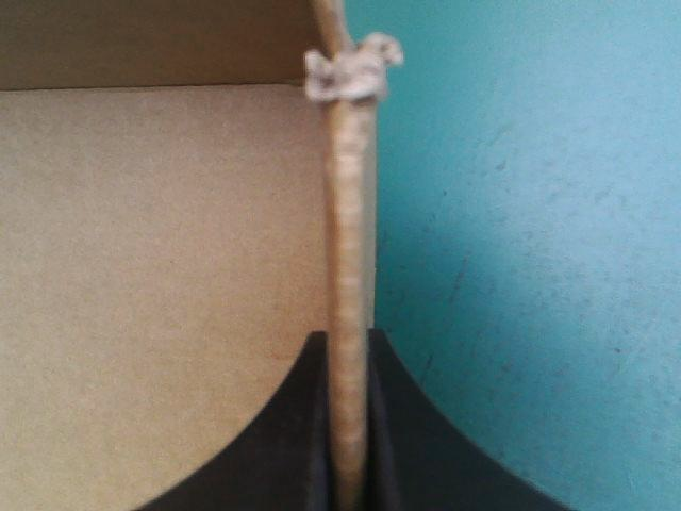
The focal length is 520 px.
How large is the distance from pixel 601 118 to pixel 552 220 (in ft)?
0.188

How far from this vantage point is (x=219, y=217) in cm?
17.3

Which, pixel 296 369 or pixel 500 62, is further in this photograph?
pixel 500 62

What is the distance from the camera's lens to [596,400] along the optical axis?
0.247 meters

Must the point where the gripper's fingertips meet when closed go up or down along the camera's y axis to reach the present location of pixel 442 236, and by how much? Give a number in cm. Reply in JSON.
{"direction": "up", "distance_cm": 2.9}

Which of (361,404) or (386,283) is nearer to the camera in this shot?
(361,404)

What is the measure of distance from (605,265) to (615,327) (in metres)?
0.029

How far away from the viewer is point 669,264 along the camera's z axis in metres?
0.247

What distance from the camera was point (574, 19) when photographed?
28.3 centimetres

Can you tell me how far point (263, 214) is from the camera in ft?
0.560

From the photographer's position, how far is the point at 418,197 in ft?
0.975

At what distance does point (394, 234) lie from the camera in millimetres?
298

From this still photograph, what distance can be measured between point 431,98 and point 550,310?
134mm

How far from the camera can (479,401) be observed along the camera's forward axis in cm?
26.5

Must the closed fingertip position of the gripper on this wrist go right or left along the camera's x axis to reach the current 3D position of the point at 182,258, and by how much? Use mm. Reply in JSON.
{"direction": "left", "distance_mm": 54}

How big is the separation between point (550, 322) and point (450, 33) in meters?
0.171

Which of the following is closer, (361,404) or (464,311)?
(361,404)

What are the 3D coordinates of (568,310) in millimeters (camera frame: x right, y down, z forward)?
(112, 39, 259)

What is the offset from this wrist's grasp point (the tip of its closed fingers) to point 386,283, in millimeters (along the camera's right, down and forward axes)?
(25, -3, 172)

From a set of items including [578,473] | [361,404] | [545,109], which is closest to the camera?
[361,404]

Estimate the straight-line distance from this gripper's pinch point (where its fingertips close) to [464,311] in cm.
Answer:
16.7

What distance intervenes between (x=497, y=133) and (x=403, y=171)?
0.180ft

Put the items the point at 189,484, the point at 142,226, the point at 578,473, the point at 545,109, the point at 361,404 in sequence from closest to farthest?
1. the point at 189,484
2. the point at 361,404
3. the point at 142,226
4. the point at 578,473
5. the point at 545,109

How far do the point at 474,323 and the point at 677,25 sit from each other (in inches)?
7.09

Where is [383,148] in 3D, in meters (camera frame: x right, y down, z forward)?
(0.026, -0.049, 0.310)

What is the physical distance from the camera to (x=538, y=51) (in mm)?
287

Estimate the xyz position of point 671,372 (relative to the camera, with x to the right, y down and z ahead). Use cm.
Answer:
(15.0, 6.4, 23.9)
